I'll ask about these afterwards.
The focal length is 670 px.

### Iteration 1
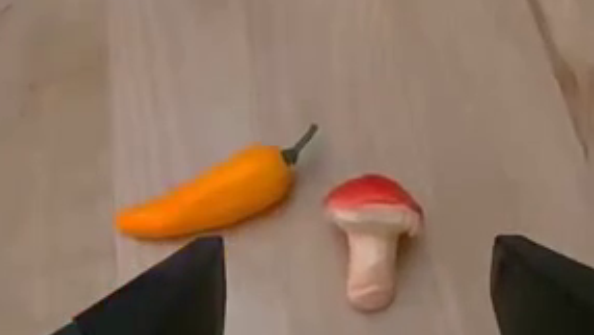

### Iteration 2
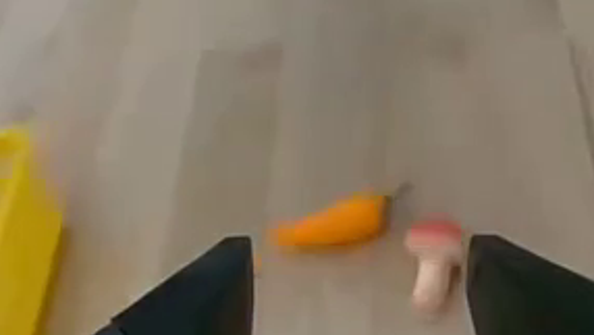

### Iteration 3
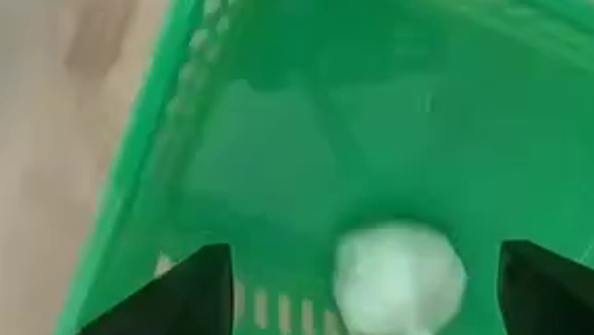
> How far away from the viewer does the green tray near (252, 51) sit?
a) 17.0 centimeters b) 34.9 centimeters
a)
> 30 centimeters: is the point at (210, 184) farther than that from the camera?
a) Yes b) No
b)
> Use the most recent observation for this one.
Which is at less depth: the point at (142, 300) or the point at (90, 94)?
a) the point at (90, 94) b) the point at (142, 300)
b)
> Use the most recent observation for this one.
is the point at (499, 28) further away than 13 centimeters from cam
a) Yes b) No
a)
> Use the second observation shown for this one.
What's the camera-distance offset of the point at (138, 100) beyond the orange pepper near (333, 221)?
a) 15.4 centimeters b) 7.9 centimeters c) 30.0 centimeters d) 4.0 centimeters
b)
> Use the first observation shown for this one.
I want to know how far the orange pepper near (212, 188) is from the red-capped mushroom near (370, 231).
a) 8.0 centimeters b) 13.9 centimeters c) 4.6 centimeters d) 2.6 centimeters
c)
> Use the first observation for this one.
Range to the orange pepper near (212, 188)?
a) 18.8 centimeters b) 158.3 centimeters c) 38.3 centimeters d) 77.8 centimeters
a)
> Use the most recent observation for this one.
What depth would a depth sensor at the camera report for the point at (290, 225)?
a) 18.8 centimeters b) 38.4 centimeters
a)
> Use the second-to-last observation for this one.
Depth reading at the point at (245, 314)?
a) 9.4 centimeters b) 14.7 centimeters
a)
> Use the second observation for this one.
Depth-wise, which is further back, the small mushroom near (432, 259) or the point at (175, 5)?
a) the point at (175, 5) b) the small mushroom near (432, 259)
a)
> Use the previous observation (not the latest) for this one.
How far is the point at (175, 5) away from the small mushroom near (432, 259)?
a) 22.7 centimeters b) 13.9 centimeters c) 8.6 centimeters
a)
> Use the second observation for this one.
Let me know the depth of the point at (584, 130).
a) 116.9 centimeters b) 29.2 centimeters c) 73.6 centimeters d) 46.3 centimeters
b)
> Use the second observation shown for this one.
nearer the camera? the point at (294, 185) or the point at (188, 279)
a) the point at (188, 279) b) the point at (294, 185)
a)
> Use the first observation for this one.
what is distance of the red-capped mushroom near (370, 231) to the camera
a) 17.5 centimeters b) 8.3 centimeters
a)
